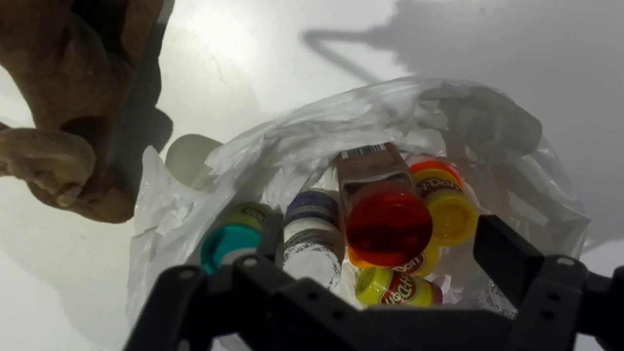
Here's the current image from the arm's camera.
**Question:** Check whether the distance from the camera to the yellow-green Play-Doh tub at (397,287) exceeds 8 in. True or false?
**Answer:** True.

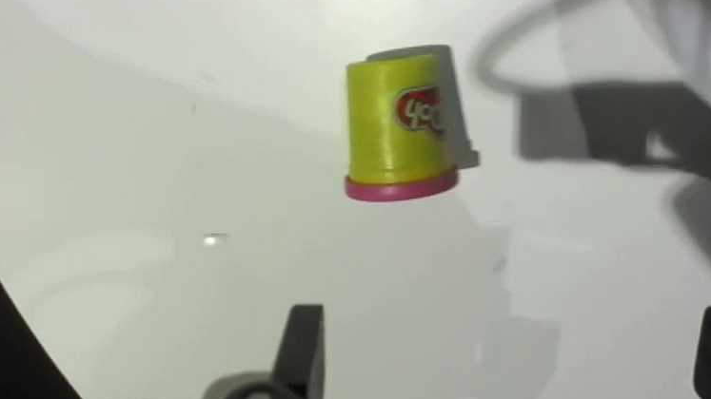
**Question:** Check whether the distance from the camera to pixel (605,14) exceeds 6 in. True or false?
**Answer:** True.

